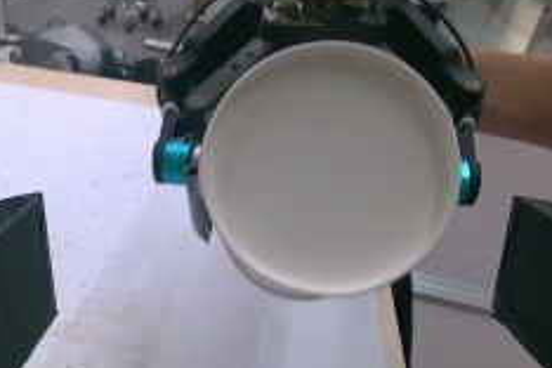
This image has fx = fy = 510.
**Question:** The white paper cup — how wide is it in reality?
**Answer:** 0.069 m

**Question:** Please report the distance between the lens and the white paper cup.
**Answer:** 0.139 m

